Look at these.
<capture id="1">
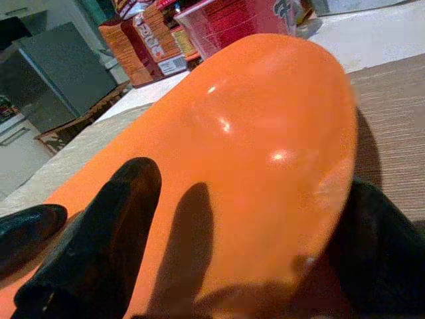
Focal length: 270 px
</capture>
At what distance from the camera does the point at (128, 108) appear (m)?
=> Roughly 0.429 meters from the viewpoint.
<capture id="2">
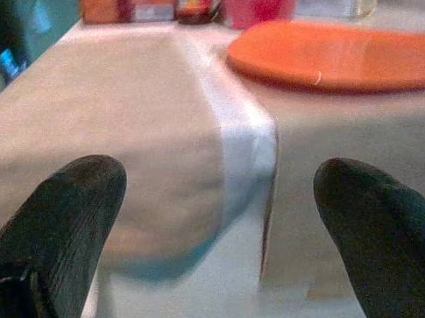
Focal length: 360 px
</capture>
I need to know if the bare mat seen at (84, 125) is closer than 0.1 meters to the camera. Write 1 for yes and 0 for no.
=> 0
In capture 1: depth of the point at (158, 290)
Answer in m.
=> I'd say 0.092 meters.
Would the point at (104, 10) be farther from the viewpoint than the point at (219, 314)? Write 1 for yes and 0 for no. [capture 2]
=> 1
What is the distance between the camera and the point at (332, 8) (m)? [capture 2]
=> About 0.568 meters from the camera.
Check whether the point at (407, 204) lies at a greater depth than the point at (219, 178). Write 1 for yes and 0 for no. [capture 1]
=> 0
